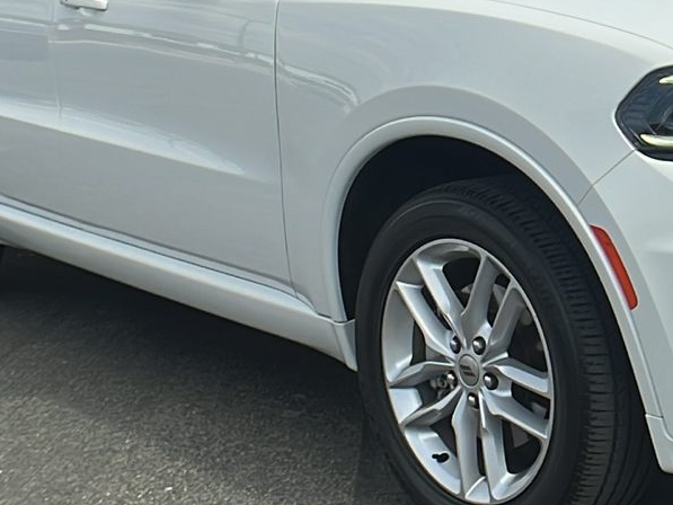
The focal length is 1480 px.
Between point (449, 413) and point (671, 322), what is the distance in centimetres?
75

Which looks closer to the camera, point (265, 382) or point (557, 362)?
point (557, 362)

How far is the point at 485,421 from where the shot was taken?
326 centimetres

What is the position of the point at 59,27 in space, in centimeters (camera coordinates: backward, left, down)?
(-452, 82, -67)

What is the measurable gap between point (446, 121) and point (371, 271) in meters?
0.45

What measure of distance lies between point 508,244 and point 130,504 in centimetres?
126

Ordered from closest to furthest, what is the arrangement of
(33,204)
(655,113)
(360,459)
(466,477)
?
(655,113) < (466,477) < (360,459) < (33,204)

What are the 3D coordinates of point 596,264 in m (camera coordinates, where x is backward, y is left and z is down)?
(-2.87, -0.51, 0.02)

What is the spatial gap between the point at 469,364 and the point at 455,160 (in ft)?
1.66

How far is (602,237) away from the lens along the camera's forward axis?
2.84m

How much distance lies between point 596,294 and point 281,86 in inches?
42.1

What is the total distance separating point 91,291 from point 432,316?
108 inches

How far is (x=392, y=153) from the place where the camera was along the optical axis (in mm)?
3463

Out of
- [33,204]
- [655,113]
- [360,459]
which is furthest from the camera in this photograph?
[33,204]

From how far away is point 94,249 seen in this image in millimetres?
4542

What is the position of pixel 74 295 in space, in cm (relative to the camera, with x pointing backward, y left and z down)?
(-578, 98, 16)

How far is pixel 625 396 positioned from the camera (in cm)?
293

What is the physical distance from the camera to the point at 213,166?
155 inches

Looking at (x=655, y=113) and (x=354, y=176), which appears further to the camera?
(x=354, y=176)

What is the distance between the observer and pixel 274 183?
3723mm

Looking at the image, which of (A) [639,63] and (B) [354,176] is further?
(B) [354,176]

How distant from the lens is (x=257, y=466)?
391 cm

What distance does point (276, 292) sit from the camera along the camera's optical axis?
152 inches
